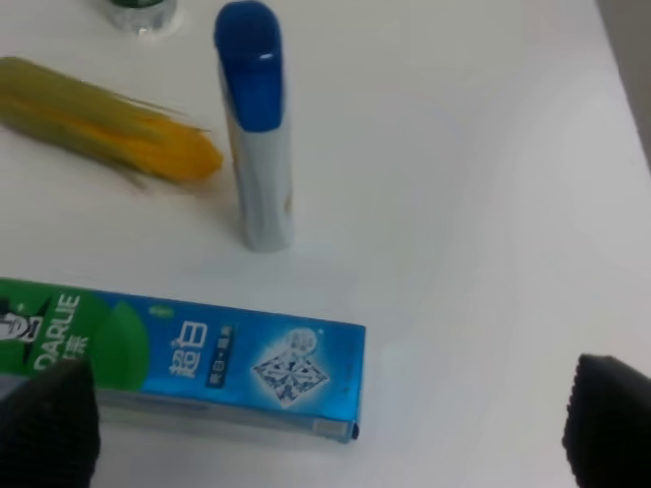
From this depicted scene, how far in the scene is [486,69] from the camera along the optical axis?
0.542 metres

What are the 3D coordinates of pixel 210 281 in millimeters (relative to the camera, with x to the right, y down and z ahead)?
(-79, 24, 416)

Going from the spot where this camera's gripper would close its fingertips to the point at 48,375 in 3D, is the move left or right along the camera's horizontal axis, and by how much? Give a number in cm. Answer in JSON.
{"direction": "left", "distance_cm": 4.9}

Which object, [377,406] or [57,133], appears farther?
[57,133]

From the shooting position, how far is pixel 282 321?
0.361m

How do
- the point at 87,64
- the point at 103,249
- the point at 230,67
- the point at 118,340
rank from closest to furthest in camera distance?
the point at 230,67, the point at 118,340, the point at 103,249, the point at 87,64

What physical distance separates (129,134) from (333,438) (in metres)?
0.244

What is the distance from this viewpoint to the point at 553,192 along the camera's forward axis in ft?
1.552

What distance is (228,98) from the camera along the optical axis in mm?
306

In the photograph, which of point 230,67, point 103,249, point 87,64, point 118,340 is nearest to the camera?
point 230,67

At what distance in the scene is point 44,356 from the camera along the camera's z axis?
34.1 cm

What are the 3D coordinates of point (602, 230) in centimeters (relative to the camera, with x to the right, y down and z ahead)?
(20.1, -1.1, 45.7)

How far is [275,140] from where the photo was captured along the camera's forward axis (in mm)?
324

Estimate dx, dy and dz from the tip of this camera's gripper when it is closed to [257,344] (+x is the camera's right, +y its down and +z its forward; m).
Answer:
(-0.042, 0.027, 0.232)

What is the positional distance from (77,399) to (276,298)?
1.016 ft

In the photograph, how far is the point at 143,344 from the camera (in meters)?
0.348

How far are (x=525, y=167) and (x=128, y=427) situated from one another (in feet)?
1.114

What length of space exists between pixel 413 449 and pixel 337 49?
34.5cm

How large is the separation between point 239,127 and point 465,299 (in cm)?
19.8

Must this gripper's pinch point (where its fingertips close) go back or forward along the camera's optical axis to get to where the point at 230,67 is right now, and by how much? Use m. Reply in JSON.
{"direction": "forward", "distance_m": 0.169}

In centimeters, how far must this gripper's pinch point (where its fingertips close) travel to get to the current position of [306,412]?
22.4

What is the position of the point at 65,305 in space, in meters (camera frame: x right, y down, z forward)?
(-0.150, 0.035, 0.357)

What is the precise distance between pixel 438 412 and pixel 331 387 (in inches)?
3.12

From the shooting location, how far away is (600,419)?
4.23 inches

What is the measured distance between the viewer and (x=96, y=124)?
16.96 inches

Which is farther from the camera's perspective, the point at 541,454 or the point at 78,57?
the point at 78,57

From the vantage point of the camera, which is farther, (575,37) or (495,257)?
(575,37)
